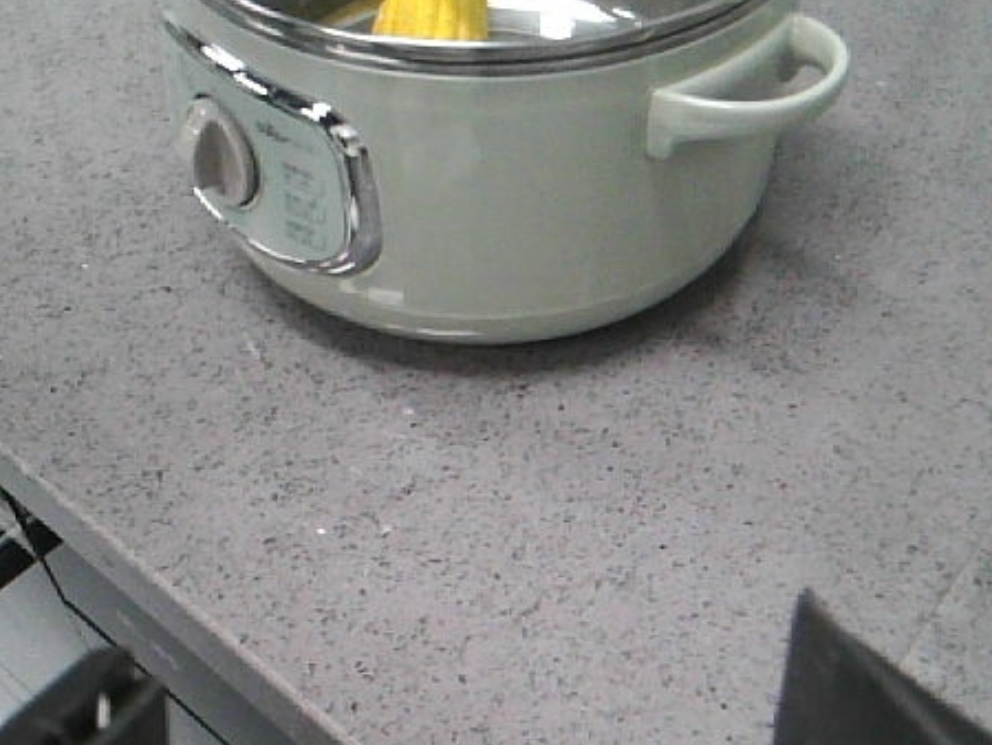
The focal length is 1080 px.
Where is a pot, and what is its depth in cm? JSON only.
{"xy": [527, 181], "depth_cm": 35.4}
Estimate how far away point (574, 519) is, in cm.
38.2
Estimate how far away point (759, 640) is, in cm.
35.0
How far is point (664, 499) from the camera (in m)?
0.388
